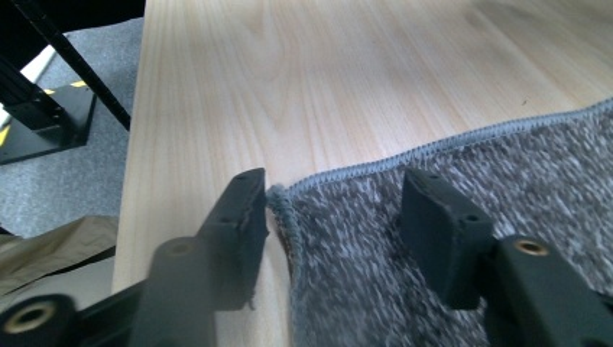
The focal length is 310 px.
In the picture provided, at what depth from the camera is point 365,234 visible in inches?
4.22

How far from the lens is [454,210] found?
7.0 cm

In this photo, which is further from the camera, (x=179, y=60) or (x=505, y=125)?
(x=179, y=60)

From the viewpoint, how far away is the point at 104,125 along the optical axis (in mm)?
1130

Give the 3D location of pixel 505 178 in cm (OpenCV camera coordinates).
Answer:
(7.2, 0.2, 11.2)

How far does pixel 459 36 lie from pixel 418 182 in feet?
0.373

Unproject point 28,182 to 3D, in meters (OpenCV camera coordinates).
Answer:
(-0.916, 0.029, 1.029)

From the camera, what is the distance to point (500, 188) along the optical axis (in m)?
0.110

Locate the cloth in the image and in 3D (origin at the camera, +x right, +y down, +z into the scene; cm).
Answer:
(550, 165), at (8.8, -0.3, 11.2)

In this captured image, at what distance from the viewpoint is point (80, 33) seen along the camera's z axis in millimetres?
1483

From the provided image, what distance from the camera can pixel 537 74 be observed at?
0.458 feet

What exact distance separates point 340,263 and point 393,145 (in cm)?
5.5

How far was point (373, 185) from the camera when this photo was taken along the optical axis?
117 millimetres

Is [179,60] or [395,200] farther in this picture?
[179,60]

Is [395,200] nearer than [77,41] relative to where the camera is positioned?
Yes

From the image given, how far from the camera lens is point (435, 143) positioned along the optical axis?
0.121m

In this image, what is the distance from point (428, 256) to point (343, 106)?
0.085m

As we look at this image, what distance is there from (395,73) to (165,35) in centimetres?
14.1
